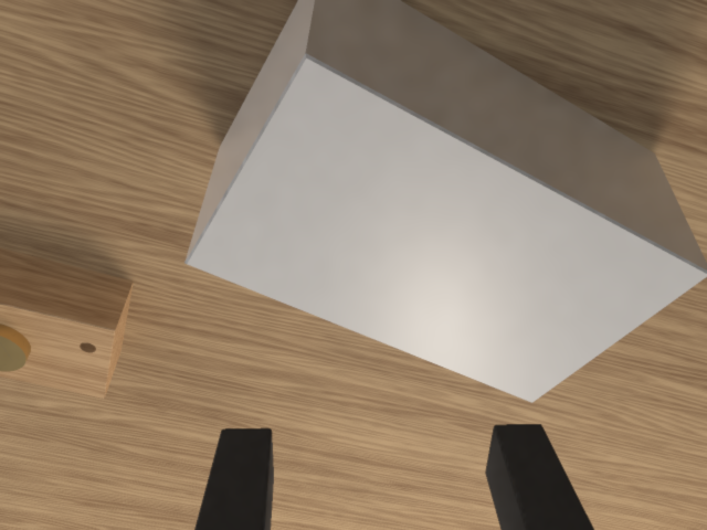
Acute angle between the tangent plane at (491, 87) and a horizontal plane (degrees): 90°
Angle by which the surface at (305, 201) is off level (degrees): 0°
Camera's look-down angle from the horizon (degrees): 45°
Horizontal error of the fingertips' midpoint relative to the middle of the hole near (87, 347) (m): 0.23 meters
